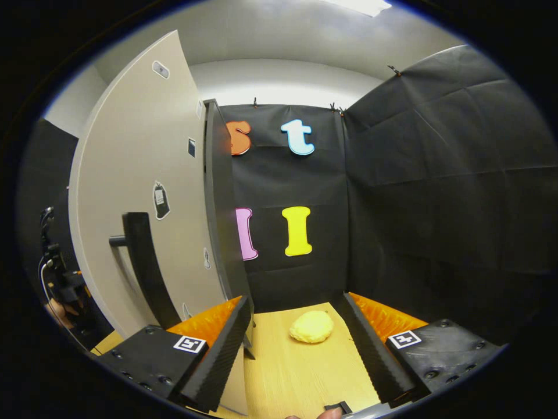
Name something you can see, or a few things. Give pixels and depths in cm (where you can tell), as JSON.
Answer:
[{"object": "beige cabinet door", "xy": [140, 198], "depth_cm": 14.0}, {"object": "wooden table", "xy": [297, 373]}]

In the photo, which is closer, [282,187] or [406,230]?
[406,230]

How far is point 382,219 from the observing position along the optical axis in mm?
702

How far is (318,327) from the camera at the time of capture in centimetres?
47.6

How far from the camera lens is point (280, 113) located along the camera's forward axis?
922 millimetres

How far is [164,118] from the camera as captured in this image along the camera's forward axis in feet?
0.59

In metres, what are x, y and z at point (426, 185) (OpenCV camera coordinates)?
(0.496, -0.098, 0.481)

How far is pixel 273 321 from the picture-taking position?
0.64 m

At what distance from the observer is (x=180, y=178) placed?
24.5 centimetres

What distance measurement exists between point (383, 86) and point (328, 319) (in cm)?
112.8

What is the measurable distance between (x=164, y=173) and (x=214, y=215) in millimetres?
188

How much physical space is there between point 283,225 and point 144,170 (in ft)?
2.52

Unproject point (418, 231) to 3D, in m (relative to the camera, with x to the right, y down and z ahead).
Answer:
(0.490, 0.088, 0.520)

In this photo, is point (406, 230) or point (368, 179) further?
point (368, 179)

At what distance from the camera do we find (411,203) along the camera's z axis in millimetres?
551

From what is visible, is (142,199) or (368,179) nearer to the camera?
(142,199)

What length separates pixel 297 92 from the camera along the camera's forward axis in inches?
38.48

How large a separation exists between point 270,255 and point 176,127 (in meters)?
0.76
